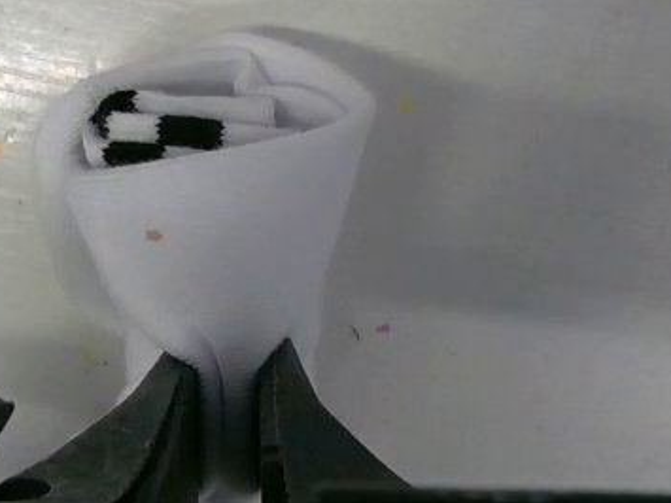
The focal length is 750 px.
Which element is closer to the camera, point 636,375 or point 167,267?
point 167,267

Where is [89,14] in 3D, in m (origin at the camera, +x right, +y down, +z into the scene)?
(-0.049, -0.047, 0.143)

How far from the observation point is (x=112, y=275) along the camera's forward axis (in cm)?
12.4

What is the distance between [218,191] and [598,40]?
0.256 ft

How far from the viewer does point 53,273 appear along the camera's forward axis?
0.172 meters

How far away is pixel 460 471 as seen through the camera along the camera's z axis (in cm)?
19.7

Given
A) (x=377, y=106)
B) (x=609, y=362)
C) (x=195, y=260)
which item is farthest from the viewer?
(x=609, y=362)

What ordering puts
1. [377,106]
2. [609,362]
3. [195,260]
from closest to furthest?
[195,260], [377,106], [609,362]

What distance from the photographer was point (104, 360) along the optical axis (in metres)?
0.184

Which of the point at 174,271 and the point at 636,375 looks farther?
the point at 636,375

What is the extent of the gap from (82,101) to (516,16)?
8.6 centimetres

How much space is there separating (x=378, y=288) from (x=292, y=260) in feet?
0.160

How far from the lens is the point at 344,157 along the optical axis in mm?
133

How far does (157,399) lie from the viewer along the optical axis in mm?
105

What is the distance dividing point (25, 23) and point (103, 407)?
0.099 metres

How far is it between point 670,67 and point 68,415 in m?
0.163

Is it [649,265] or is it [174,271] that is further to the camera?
[649,265]

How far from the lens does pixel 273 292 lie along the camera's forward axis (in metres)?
0.126

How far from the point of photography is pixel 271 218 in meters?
0.121

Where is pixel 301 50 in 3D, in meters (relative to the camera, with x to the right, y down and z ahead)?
(-0.007, -0.039, 0.144)

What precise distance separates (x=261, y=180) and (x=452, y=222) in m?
0.057

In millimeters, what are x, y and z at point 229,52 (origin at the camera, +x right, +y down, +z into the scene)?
(-21, -39, 143)

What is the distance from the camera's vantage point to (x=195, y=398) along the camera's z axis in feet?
0.379
